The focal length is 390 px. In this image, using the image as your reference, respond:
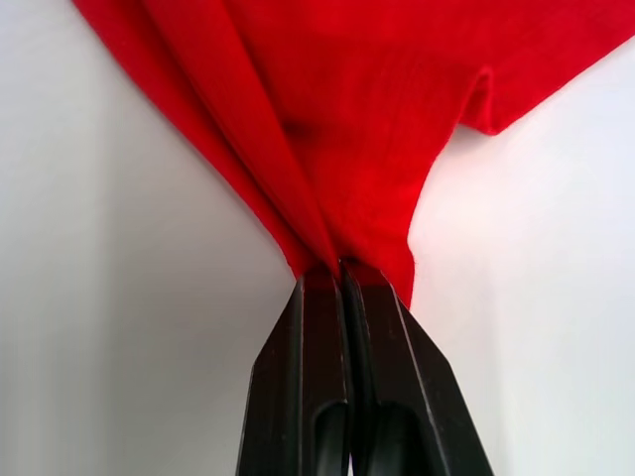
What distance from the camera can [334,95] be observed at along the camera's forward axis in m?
0.090

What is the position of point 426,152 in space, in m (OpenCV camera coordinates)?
(0.026, -0.020, 0.094)

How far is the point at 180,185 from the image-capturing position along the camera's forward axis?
9.3 centimetres

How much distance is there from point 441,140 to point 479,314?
4.9 centimetres

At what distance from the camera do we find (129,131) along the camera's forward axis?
9.1 centimetres

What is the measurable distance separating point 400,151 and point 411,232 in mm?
25

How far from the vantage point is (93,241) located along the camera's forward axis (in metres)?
0.094

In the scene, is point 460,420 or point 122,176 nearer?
point 460,420

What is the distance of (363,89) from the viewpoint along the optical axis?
0.091m

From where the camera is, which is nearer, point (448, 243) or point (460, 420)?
point (460, 420)

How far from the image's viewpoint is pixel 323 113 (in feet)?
0.297

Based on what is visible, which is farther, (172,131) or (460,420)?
(172,131)

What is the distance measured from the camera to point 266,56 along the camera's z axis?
0.299 feet

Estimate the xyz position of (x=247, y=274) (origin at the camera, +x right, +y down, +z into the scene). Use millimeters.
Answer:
(-17, 10, 96)

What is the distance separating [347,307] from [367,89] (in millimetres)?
51

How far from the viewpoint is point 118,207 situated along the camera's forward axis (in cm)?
9.3

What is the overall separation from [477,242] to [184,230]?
7.8cm

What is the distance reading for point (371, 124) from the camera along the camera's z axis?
0.299ft

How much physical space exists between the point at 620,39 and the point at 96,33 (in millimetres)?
140

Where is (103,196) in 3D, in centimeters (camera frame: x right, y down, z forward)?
(-5.1, -0.9, 9.3)

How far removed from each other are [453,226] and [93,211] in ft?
0.306
